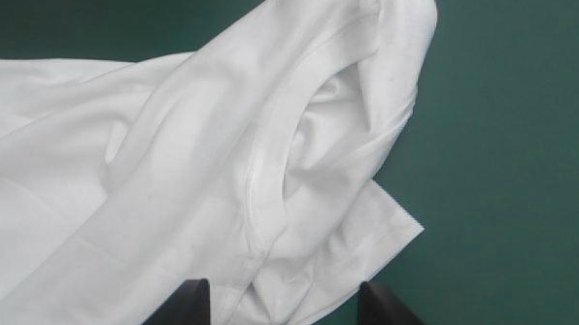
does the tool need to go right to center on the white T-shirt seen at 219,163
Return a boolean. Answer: false
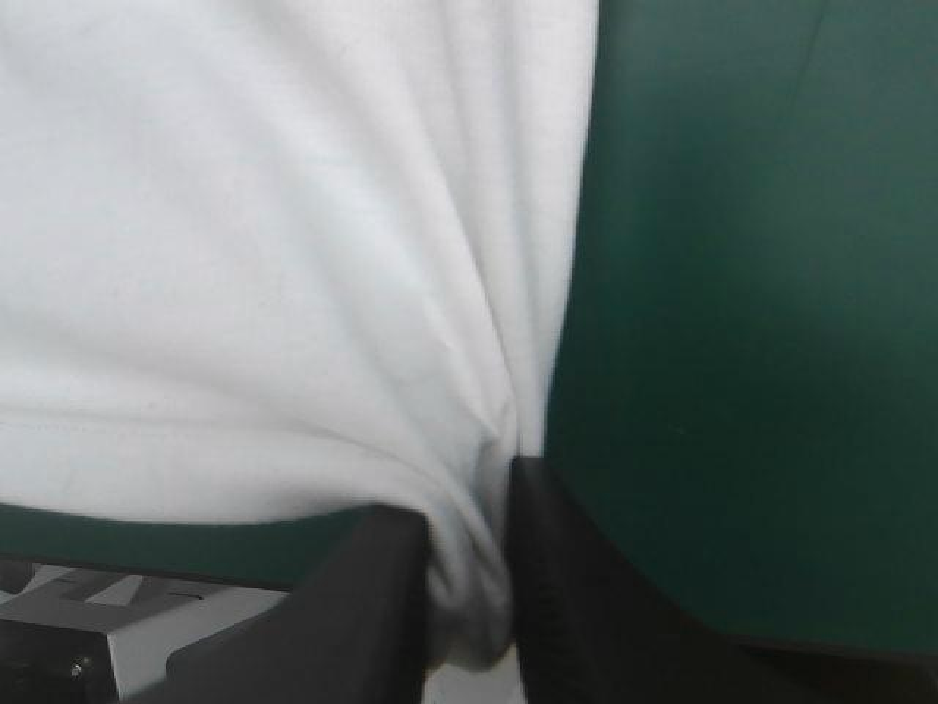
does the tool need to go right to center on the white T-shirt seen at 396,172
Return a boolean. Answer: false
